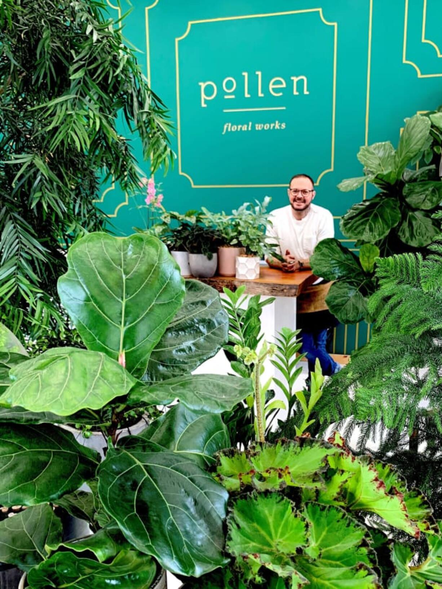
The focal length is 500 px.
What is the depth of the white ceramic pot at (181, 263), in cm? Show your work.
Edge pixels: (176, 251), (189, 277)
Actual size ≈ 15.6 cm
Apparent size = √((189 − 176)² + (277 − 251)²) = 29 px
Depth = focal length × actual size / apparent size = 500 × 15.6 / 29 = 269.0 cm
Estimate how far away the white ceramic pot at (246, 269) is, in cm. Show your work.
Edge pixels: (247, 255), (247, 280)
Actual size ≈ 12.9 cm
Apparent size = 280 − 255 = 25 px
Depth = focal length × actual size / apparent size = 500 × 12.9 / 25 = 258.0 cm
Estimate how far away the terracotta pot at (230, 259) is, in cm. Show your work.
Edge pixels: (230, 246), (231, 277)
Actual size ≈ 16.4 cm
Apparent size = √((231 − 230)² + (277 − 246)²) = 31 px
Depth = focal length × actual size / apparent size = 500 × 16.4 / 31 = 264.5 cm
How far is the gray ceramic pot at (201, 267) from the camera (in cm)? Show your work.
Edge pixels: (188, 263), (217, 263)
Actual size ≈ 15.0 cm
Apparent size = 217 − 188 = 29 px
Depth = focal length × actual size / apparent size = 500 × 15.0 / 29 = 258.6 cm
